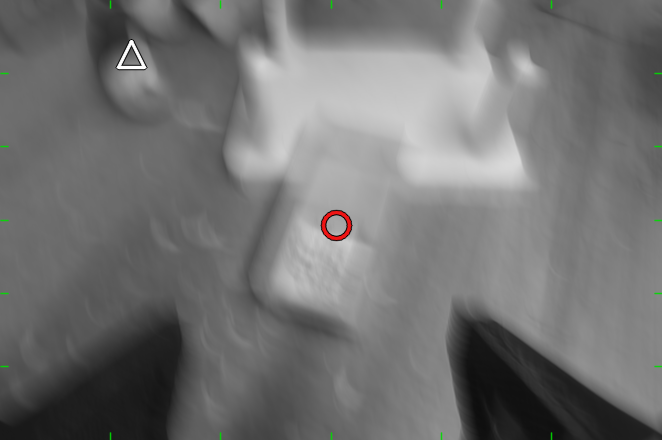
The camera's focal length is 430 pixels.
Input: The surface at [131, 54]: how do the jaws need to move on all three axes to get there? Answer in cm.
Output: 11.4 cm to the left, 2.9 cm up and 19.4 cm forward to get there.
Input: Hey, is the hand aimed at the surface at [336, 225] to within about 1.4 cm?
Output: No
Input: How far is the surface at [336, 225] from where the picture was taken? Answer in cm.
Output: I'd estimate 19.6 cm.
